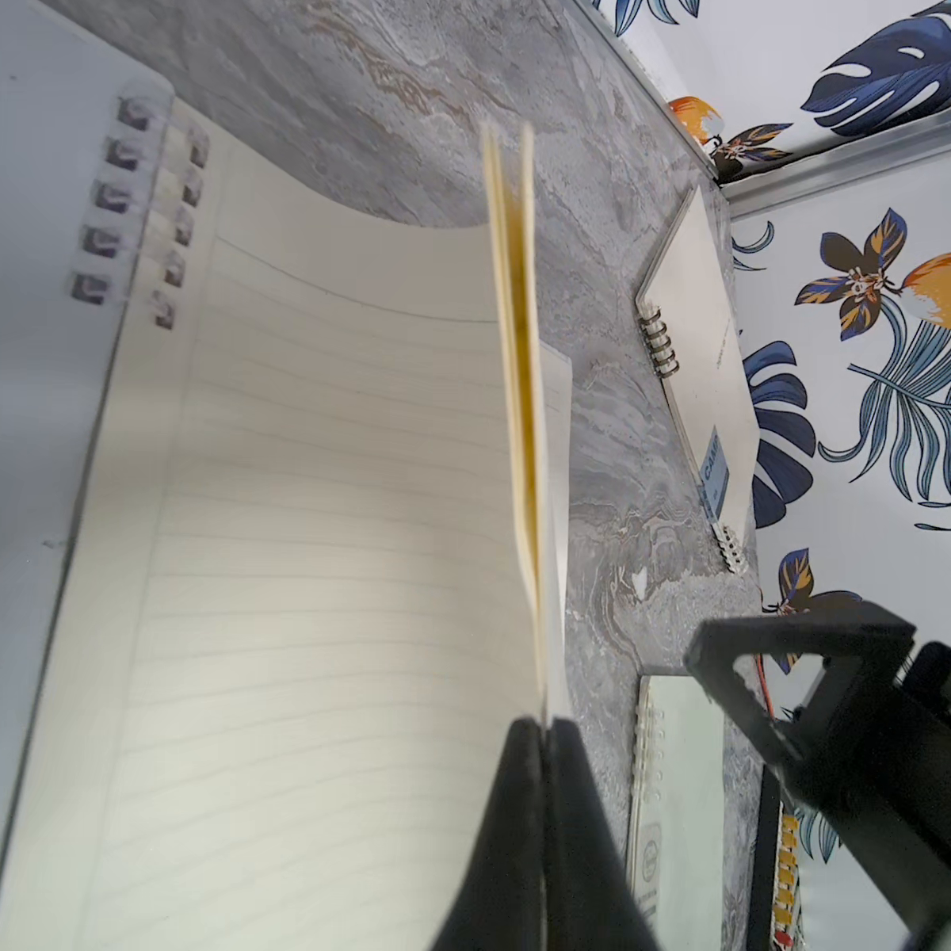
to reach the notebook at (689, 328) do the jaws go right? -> yep
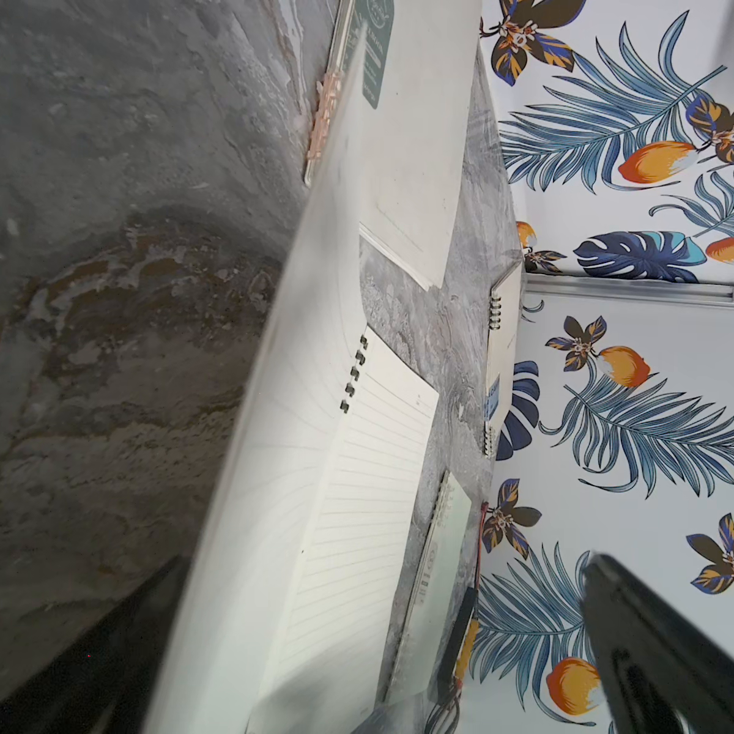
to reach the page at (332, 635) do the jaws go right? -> nope
